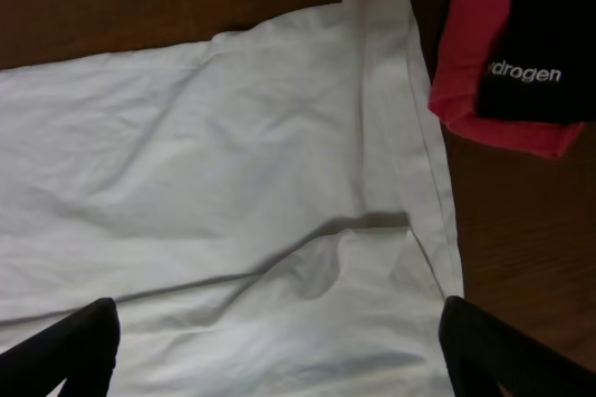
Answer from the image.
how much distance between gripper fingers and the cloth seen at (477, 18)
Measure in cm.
~24.4 cm.
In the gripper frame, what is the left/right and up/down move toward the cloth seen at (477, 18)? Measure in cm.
Right by 13.0 cm, up by 7.9 cm.
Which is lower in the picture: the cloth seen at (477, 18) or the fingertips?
The fingertips.
